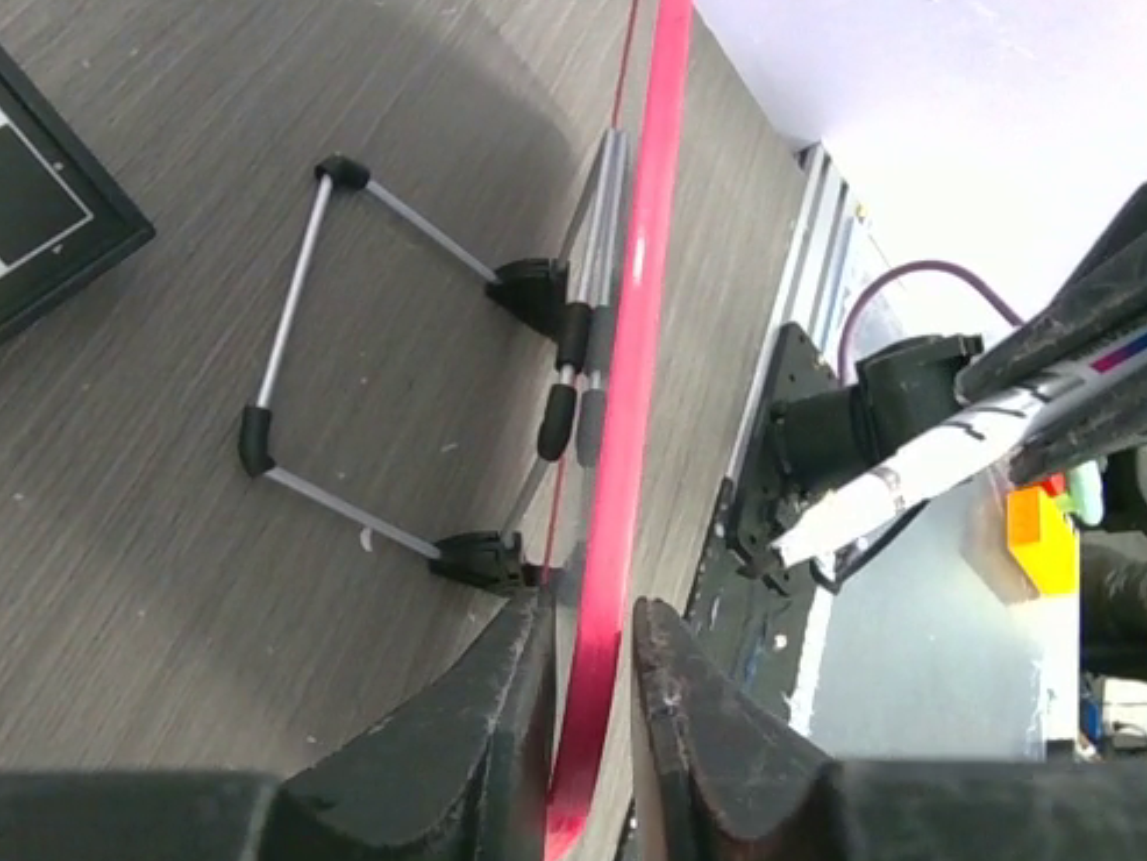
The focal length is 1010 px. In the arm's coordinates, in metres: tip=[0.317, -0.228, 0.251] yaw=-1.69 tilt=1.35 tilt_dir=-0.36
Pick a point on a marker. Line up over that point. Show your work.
Marker: pixel (992, 424)
Spot straight below the gripper: (25, 746)
Offset right in the picture ≈ 0.052 m
Offset up in the picture ≈ 0.033 m
Picture right, in the arm's axes = (cos(yaw), sin(yaw)) = (cos(-1.69), sin(-1.69)) = (-0.119, -0.993)
Picture up, in the arm's axes = (-sin(yaw), cos(yaw)) = (0.993, -0.119)
Move = offset right * picture right + offset up * picture up = 0.052 * (-0.119, -0.993) + 0.033 * (0.993, -0.119) = (0.027, -0.056) m
New position = tip + move = (0.317, -0.228) + (0.027, -0.056) = (0.344, -0.284) m
Distance to move = sqrt(0.027^2 + (-0.056)^2) = 0.062 m
Lined up before moving (within 0.02 m)? 0.062 >= 0.02, so no
